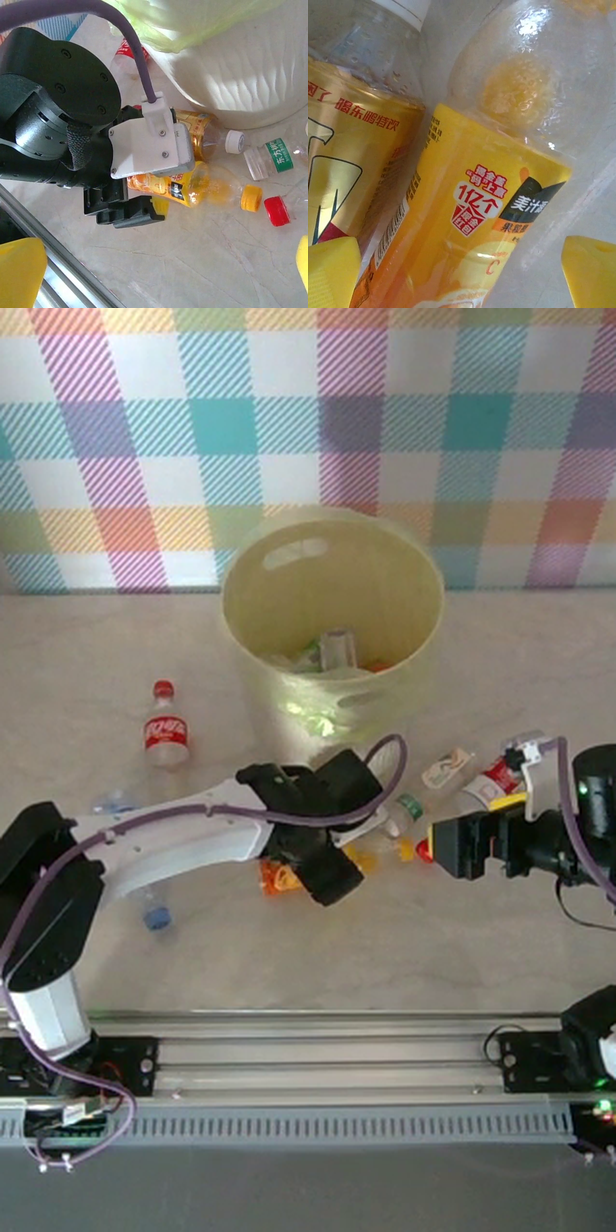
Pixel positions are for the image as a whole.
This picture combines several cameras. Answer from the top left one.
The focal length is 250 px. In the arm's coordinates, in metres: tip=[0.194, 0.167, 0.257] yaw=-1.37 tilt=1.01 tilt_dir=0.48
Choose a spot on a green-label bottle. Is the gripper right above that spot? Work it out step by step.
Green-label bottle: at (280, 157)
Going straight down, the gripper lands at: (256, 275)
Error right in the picture ≈ 0.053 m
Error up in the picture ≈ 0.120 m
Picture right, in the arm's axes = (cos(yaw), sin(yaw)) = (cos(-1.37), sin(-1.37)) = (0.199, -0.980)
Picture up, in the arm's axes = (-sin(yaw), cos(yaw)) = (0.980, 0.199)
Move = error right × picture right + error up × picture up = 0.053 × (0.199, -0.980) + 0.120 × (0.980, 0.199) = (0.128, -0.028) m
New position = tip + move = (0.194, 0.167) + (0.128, -0.028) = (0.322, 0.139) m
Length of the move = √(0.128² + (-0.028)²) = 0.131 m
Lined up (within 0.02 m)? 0.131 ≥ 0.02, so no
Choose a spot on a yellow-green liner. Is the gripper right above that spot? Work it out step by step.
Yellow-green liner: at (176, 22)
Going straight down, the gripper lands at: (256, 275)
Error right in the picture ≈ -0.004 m
Error up in the picture ≈ 0.172 m
Picture right, in the arm's axes = (cos(yaw), sin(yaw)) = (cos(-1.37), sin(-1.37)) = (0.199, -0.980)
Picture up, in the arm's axes = (-sin(yaw), cos(yaw)) = (0.980, 0.199)
Move = error right × picture right + error up × picture up = -0.004 × (0.199, -0.980) + 0.172 × (0.980, 0.199) = (0.168, 0.038) m
New position = tip + move = (0.194, 0.167) + (0.168, 0.038) = (0.362, 0.205) m
Length of the move = √(0.168² + 0.038²) = 0.172 m
Lined up (within 0.02 m)? 0.172 ≥ 0.02, so no
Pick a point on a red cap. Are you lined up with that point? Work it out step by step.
Red cap: at (276, 210)
Going straight down, the gripper lands at: (256, 275)
Error right in the picture ≈ 0.037 m
Error up in the picture ≈ 0.062 m
Picture right, in the arm's axes = (cos(yaw), sin(yaw)) = (cos(-1.37), sin(-1.37)) = (0.199, -0.980)
Picture up, in the arm's axes = (-sin(yaw), cos(yaw)) = (0.980, 0.199)
Move = error right × picture right + error up × picture up = 0.037 × (0.199, -0.980) + 0.062 × (0.980, 0.199) = (0.068, -0.024) m
New position = tip + move = (0.194, 0.167) + (0.068, -0.024) = (0.262, 0.143) m
Length of the move = √(0.068² + (-0.024)²) = 0.072 m
Lined up (within 0.02 m)? 0.072 ≥ 0.02, so no
